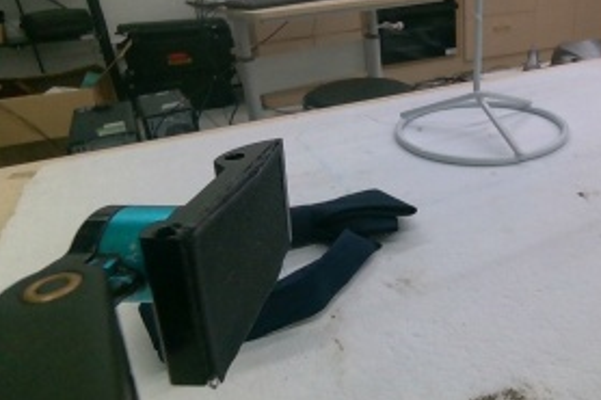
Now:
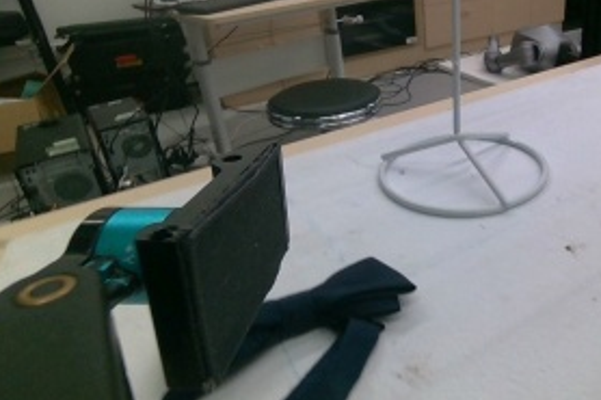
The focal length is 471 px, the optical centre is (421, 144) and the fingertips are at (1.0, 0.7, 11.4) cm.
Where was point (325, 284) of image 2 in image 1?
[326, 202]
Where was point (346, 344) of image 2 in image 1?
[338, 252]
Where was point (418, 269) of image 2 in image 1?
[423, 203]
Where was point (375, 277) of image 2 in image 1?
[375, 200]
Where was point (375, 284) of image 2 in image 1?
[374, 203]
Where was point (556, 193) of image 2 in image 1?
[575, 151]
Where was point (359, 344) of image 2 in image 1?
[352, 256]
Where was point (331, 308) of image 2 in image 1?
[328, 220]
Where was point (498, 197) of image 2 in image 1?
[514, 151]
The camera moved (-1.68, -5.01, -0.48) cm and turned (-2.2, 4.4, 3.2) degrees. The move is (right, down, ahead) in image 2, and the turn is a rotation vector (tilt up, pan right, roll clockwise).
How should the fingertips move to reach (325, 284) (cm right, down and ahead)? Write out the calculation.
Same point in image 1: (326, 202)
Lens distortion: small
Corrected for the turn = (326, 202) rotated by (2.2, -4.4, -3.2) degrees = (291, 191)
Parallax in y = 191 - 284 = -93 px
Pixels from centre = 191 - 144 = 47 px
Depth = (focal length * move down - pixels from centre * move ahead) / parallax = (471 * (-5.01) - 47 * (-0.48)) / (-93) = (-2359.71 - (-22.56)) / (-93) = -2337.15 / (-93) = 25.1 cm
Right of the camera = (x - centre x) * depth / focal length = (325 - 421) * 25.1 / 471 = -5.1 cm
Down from the camera = (y - centre y) * depth / focal length = (284 - 144) * 25.1 / 471 = 7.5 cm
Offset = (right, down, depth) - fingertips = (-5.1, 7.5, 25.1) - (1.0, 0.7, 11.4) = (-6.1, 6.8, 13.7) cm
Is that point where the fingertips would close? no
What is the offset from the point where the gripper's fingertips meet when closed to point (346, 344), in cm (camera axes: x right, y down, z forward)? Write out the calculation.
Same point in image 1: (338, 252)
Lens distortion: small
Corrected for the turn = (338, 252) rotated by (2.2, -4.4, -3.2) degrees = (307, 240)
Parallax in y = 240 - 344 = -104 px
Pixels from centre = 240 - 144 = 96 px
Depth = (focal length * move down - pixels from centre * move ahead) / parallax = (471 * (-5.01) - 96 * (-0.48)) / (-104) = (-2359.71 - (-46.08)) / (-104) = -2313.63 / (-104) = 22.2 cm
Right of the camera = (x - centre x) * depth / focal length = (346 - 421) * 22.2 / 471 = -3.5 cm
Down from the camera = (y - centre y) * depth / focal length = (344 - 144) * 22.2 / 471 = 9.4 cm
Offset = (right, down, depth) - fingertips = (-3.5, 9.4, 22.2) - (1.0, 0.7, 11.4) = (-4.5, 8.7, 10.8) cm
Is that point where the fingertips would close? no
